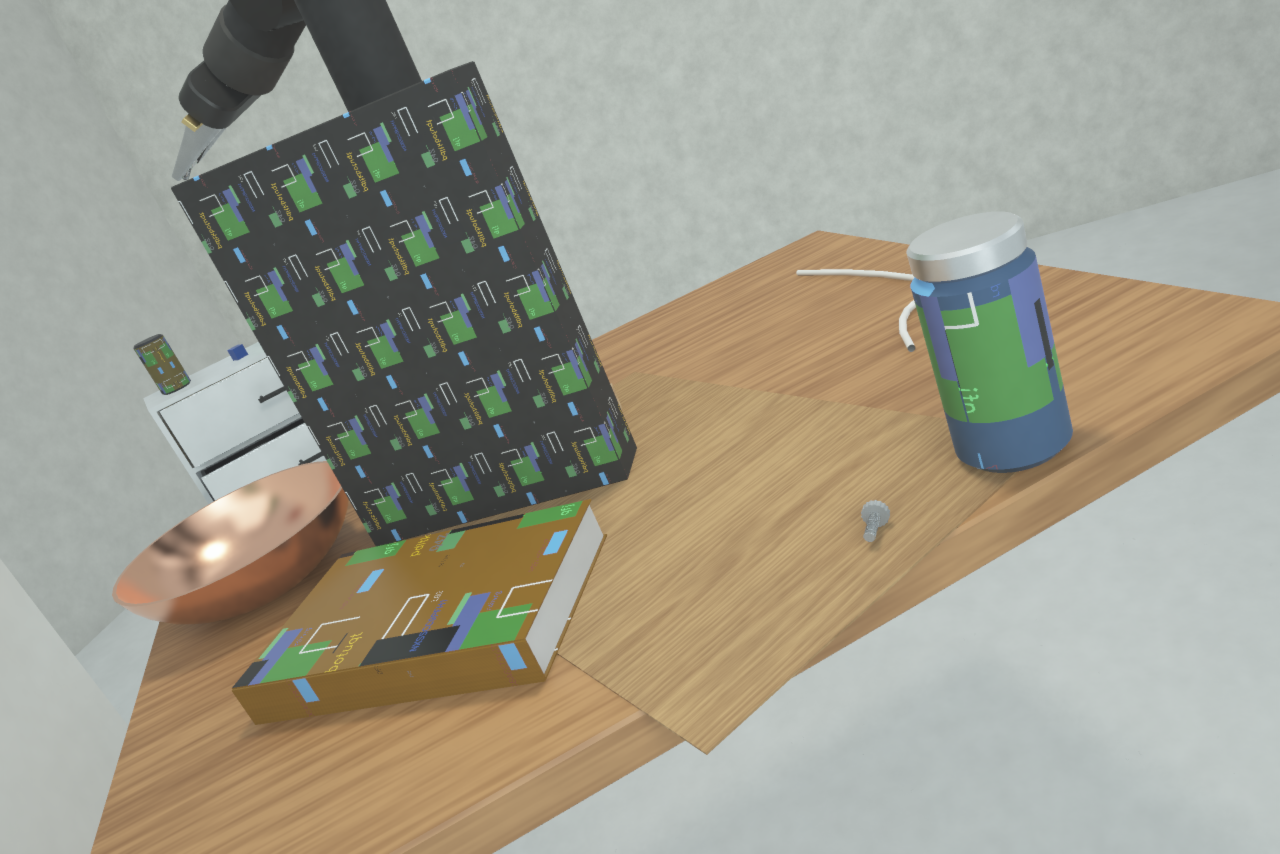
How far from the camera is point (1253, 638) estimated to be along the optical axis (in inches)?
56.41

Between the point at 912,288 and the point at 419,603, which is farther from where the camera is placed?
the point at 419,603

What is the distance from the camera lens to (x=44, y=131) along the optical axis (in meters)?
3.432

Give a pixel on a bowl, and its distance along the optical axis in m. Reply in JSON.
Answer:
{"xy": [236, 544], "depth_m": 0.778}

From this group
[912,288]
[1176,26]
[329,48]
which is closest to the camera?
[912,288]

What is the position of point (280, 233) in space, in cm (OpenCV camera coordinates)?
(-23.1, -12.4, 60.5)

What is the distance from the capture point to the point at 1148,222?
9.777 ft

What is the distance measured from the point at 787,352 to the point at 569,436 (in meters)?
0.211

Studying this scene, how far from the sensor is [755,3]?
10.023 feet

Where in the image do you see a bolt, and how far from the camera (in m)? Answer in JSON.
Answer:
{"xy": [874, 518], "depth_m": 0.483}

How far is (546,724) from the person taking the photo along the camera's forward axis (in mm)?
452

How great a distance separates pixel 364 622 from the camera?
0.548m

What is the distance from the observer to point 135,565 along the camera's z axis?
2.379ft

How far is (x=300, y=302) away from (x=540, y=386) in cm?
16.8

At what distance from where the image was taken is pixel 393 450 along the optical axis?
66.7cm

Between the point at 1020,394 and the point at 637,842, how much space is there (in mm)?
1275

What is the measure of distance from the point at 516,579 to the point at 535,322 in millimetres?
173

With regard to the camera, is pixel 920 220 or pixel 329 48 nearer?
pixel 329 48

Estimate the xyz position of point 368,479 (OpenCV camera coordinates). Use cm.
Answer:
(-19.6, 3.8, 68.2)
